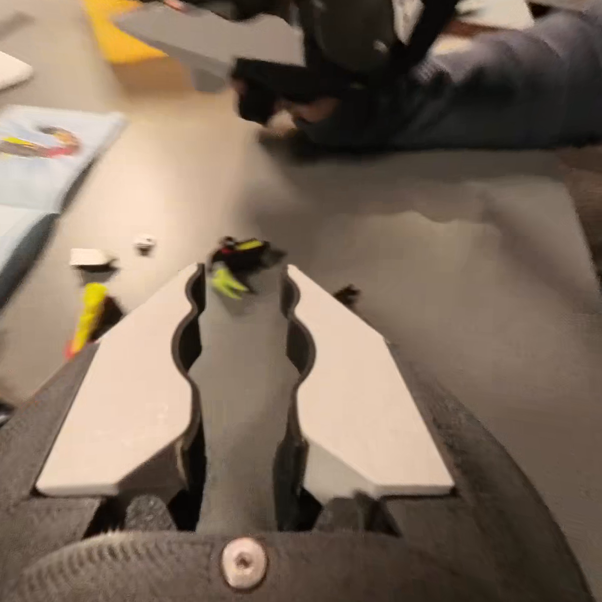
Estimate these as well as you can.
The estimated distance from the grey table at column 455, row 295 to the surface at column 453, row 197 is 0.10 m.
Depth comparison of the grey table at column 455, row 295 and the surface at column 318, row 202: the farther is the surface at column 318, row 202.
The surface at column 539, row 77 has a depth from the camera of 0.30 m.
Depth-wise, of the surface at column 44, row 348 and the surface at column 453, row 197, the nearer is the surface at column 44, row 348.
